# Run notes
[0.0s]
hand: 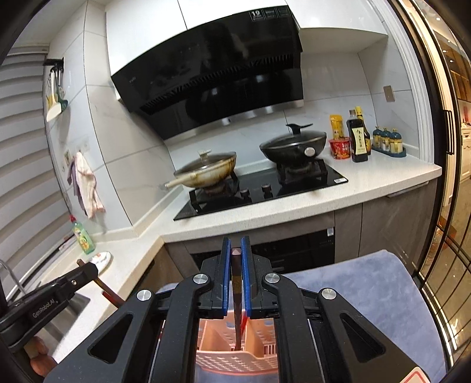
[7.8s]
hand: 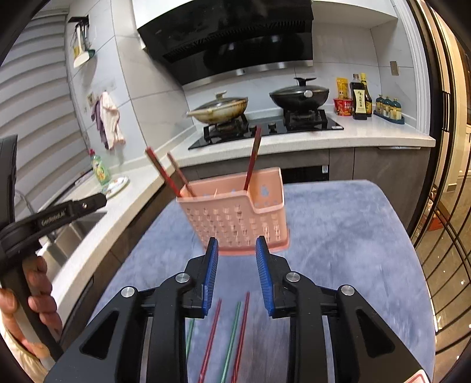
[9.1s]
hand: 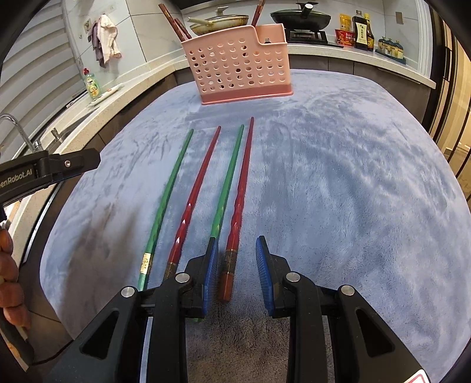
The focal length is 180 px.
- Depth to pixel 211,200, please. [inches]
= 6.8
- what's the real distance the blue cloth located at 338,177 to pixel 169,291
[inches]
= 6.6
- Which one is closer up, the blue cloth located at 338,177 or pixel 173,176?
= blue cloth located at 338,177
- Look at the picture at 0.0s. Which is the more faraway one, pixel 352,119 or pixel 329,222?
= pixel 352,119
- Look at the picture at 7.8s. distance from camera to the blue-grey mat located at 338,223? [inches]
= 13.8
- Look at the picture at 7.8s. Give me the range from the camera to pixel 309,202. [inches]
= 17.2
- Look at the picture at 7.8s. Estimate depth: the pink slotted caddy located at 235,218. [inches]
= 12.1
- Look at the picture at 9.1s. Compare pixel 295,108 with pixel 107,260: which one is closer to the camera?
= pixel 107,260
